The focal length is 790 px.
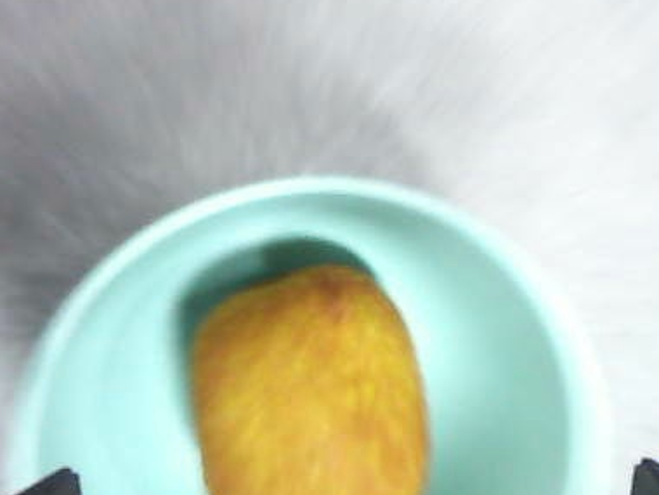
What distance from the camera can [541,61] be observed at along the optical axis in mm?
209

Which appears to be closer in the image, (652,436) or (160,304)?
(160,304)

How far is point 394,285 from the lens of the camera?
0.201 metres

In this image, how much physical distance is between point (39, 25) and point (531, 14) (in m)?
0.122

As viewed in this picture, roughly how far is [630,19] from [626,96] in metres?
0.020

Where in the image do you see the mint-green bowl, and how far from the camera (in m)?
(521, 398), 0.180 m

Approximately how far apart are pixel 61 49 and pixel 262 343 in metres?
0.089

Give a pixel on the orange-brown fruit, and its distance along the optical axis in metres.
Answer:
(311,409), 0.166 metres

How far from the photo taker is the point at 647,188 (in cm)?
21.5

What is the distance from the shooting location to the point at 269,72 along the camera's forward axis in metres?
0.202

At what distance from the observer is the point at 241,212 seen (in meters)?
0.171

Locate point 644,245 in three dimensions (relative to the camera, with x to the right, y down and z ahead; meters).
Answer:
(0.088, 0.000, 0.217)

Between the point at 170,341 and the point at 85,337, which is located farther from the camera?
the point at 170,341

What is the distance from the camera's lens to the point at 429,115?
207 millimetres

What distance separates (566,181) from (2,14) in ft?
0.483

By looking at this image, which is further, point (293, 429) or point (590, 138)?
point (590, 138)

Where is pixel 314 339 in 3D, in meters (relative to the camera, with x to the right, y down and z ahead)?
(-0.003, 0.020, 0.167)

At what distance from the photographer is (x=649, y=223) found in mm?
216

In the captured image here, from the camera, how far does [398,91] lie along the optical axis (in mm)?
206
